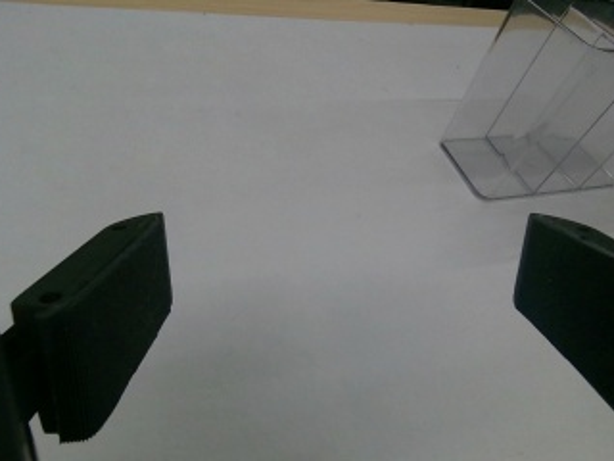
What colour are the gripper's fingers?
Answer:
The gripper's fingers are black.
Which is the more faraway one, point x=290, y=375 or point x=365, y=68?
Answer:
point x=365, y=68
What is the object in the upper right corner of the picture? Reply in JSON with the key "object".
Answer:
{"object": "clear plastic container with dividers"}
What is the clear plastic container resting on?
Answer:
A white surface
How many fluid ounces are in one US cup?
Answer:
8 fluid ounces
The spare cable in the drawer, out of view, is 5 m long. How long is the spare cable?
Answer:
5 m
